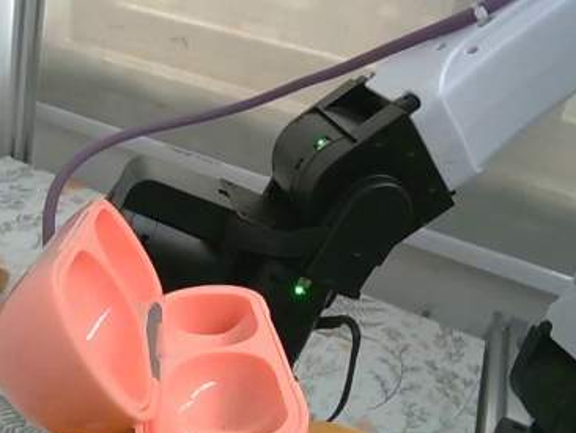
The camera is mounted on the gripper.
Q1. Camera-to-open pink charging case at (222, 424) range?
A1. 0.073 m.

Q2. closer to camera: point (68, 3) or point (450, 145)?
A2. Point (450, 145).

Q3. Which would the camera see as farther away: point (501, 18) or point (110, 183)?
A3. Point (110, 183).

